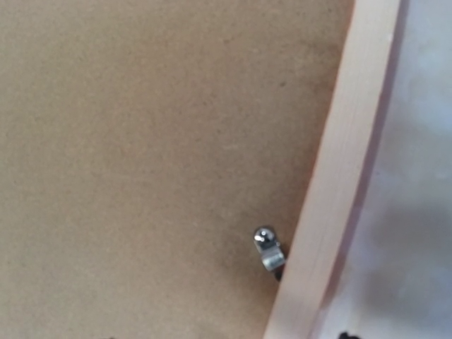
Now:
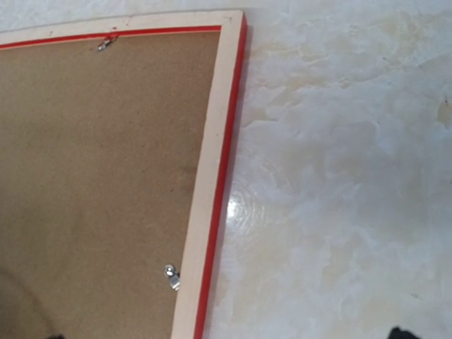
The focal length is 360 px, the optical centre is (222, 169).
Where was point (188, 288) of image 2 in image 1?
[302, 280]
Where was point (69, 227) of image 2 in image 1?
[82, 133]
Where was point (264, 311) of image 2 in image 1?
[419, 324]
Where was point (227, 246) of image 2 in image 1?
[374, 202]
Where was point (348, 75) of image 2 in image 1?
out of view
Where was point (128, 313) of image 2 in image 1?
[176, 297]
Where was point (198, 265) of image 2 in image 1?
[330, 240]
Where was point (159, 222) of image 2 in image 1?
[252, 142]
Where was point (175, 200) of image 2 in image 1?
[289, 103]
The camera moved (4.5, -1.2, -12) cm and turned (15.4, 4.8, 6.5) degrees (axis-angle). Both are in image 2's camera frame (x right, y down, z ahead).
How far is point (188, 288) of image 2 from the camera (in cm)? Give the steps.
In image 1: (302, 280)
Lens distortion: small
With the camera's turn undone = (302, 280) rotated by (-15.4, -4.8, -6.5) degrees = (298, 385)
Disparity in x = 298 − 188 = 110 px
Pixels from centre = 298 − 222 = 76 px
Depth = (focal length × move right − pixels from centre × move ahead) / disparity = (360 × 4.5 − 76 × (-12)) / 110 = (1620 − (-912)) / 110 = 2532 / 110 = 23.0 cm
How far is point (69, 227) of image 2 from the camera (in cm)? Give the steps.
In image 1: (82, 133)
Lens distortion: too large to triangulate
Depth ≈ 26.6 cm
